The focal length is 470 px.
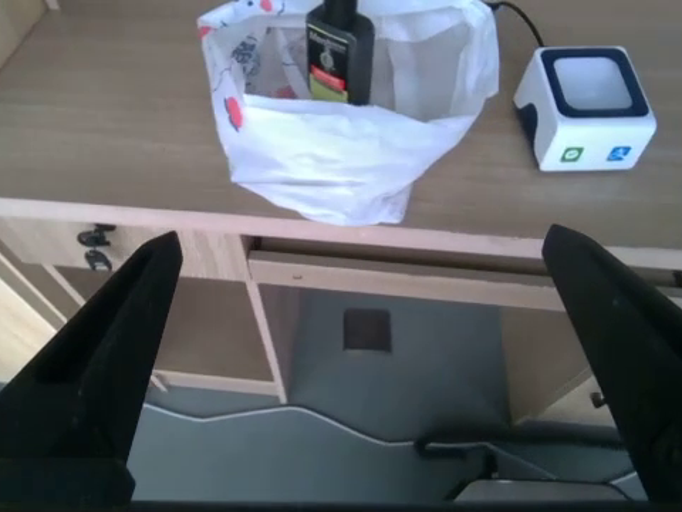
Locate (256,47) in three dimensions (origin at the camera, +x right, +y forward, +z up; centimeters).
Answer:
(-9.5, 51.4, 23.1)

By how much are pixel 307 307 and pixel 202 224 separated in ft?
2.481

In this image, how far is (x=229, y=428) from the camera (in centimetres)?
99.4

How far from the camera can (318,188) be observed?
38.5cm

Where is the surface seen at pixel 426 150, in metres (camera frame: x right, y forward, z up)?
(0.070, 0.392, 0.087)

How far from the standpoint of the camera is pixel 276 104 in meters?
0.356

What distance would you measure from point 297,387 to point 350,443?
6.56 inches

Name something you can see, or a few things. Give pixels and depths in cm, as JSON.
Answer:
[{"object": "bag", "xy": [333, 142], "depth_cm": 36.5}]

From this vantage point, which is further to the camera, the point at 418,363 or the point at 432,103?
the point at 418,363

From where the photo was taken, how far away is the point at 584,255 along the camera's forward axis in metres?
0.111

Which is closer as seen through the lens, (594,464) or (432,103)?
(432,103)

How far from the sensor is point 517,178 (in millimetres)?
457

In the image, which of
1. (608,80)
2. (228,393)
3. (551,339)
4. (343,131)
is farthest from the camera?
(228,393)

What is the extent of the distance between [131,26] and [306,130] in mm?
387

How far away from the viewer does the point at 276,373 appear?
85.3cm

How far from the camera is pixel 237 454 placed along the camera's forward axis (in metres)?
0.965

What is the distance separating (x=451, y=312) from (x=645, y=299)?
43.80 inches

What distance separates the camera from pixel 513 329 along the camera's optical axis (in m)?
1.051
